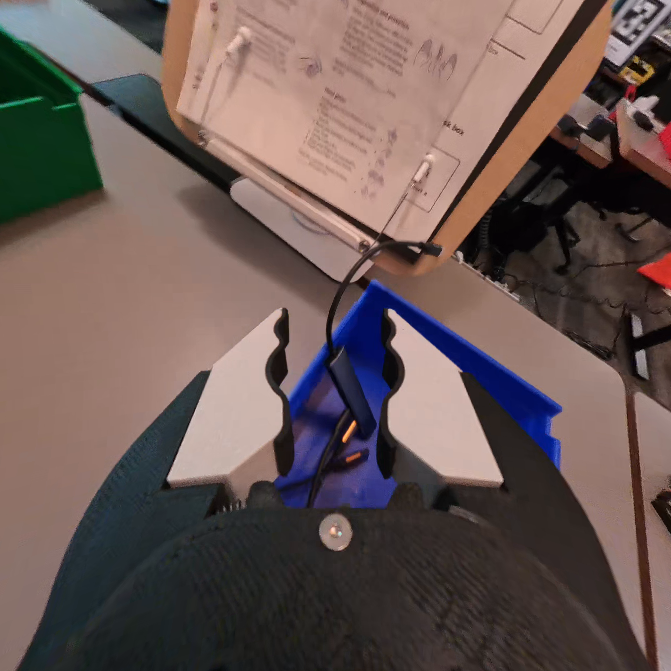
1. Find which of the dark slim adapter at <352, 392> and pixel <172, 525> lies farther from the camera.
The dark slim adapter at <352, 392>.
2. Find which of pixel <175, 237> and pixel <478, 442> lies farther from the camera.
Pixel <175, 237>.
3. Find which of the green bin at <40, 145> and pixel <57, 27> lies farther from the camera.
Pixel <57, 27>.
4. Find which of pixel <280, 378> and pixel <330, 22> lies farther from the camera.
Pixel <330, 22>.
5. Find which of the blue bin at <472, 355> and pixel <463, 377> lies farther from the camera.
The blue bin at <472, 355>.
